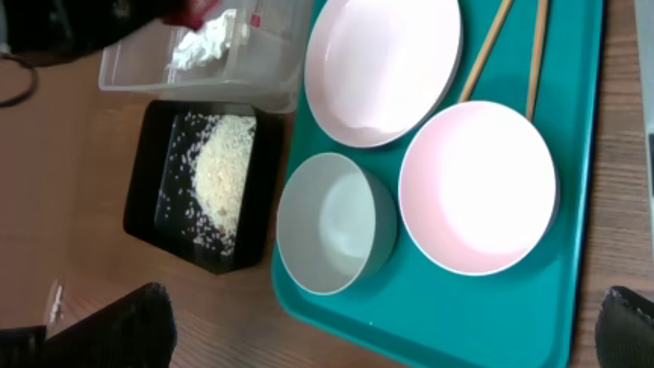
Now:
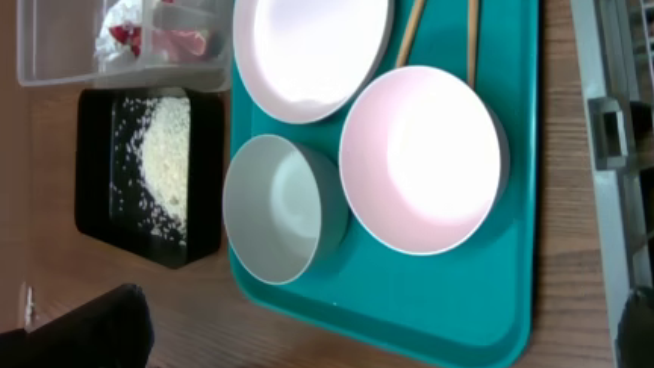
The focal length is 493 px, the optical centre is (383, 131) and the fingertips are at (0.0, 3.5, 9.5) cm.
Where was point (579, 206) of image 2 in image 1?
[623, 247]
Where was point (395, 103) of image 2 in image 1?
[456, 134]
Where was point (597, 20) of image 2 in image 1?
out of view
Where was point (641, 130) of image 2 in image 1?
out of view
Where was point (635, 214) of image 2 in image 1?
out of view
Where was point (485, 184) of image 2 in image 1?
[537, 212]
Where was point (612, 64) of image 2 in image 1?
out of view
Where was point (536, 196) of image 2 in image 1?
[583, 232]
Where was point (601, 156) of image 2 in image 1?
out of view
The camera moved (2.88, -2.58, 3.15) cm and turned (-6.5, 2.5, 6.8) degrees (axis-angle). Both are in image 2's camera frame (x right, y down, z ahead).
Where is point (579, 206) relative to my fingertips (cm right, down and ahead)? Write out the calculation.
In image 1: (623, 247)
Lens distortion: small
With the camera's turn undone = (623, 247) rotated by (6.5, -2.5, -6.8) degrees = (602, 161)
Shift in y = 161 - 206 = -45 px
Pixels from centre = 161 - 131 = 30 px
Depth = (focal length * move down - pixels from centre * move ahead) / shift = (493 * (-2.58) - 30 * 3.15) / (-45) = (-1271.94 - 94.5) / (-45) = -1366.44 / (-45) = 30.4 cm
Right of the camera = (x - centre x) * depth / focal length = (579 - 383) * 30.4 / 493 = 12.1 cm
Down from the camera = (y - centre y) * depth / focal length = (206 - 131) * 30.4 / 493 = 4.6 cm
Offset = (right, down, depth) - fingertips = (12.1, 4.6, 30.4) - (0.0, 3.5, 9.5) = (12.1, 1.1, 20.9) cm
If I closed now, would that point be between the fingertips? no
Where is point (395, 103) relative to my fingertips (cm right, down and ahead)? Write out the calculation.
In image 1: (456, 134)
Lens distortion: small
With the camera's turn undone = (456, 134) rotated by (6.5, -2.5, -6.8) degrees = (431, 71)
Shift in x = 431 - 395 = 36 px
Pixels from centre = 431 - 383 = 48 px
Depth = (focal length * move right - pixels from centre * move ahead) / shift = (493 * 2.88 - 48 * 3.15) / 36 = (1419.84 - 151.2) / 36 = 1268.64 / 36 = 35.2 cm
Right of the camera = (x - centre x) * depth / focal length = (395 - 383) * 35.2 / 493 = 0.9 cm
Down from the camera = (y - centre y) * depth / focal length = (103 - 131) * 35.2 / 493 = -2.0 cm
Offset = (right, down, depth) - fingertips = (0.9, -2.0, 35.2) - (0.0, 3.5, 9.5) = (0.9, -5.5, 25.7) cm
If I closed now, would that point be between the fingertips? no
